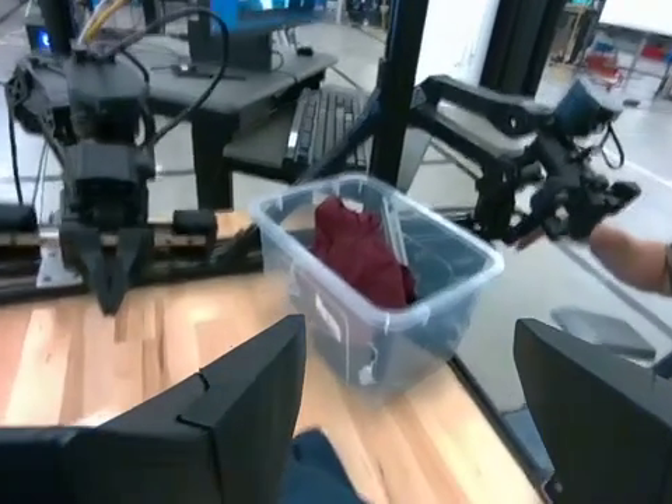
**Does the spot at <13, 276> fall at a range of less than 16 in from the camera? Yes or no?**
No

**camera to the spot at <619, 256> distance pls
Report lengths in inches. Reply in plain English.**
In camera coordinates, the spot at <619, 256> has a depth of 27.3 in.

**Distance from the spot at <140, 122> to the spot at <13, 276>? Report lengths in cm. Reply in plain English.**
The direct distance between the spot at <13, 276> and the spot at <140, 122> works out to 29.3 cm.

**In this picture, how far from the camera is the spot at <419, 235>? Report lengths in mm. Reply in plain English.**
The spot at <419, 235> appears at a camera distance of 547 mm.

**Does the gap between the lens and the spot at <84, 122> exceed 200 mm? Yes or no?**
Yes

